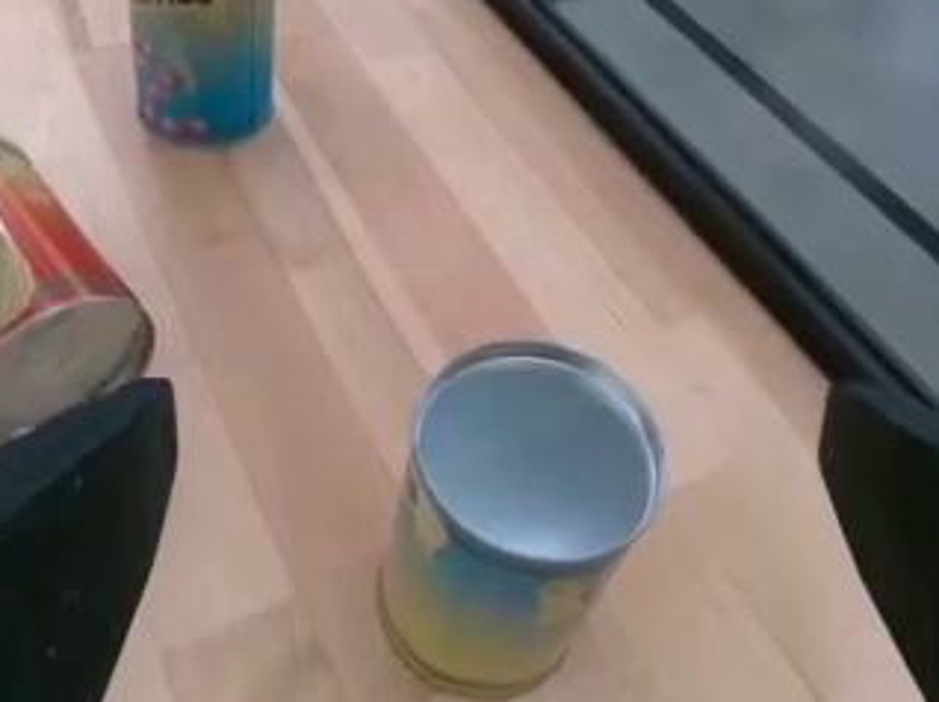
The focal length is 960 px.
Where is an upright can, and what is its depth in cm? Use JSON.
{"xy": [524, 514], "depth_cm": 24.3}
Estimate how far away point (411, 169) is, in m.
0.465
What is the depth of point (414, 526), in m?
0.264
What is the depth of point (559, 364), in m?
0.274
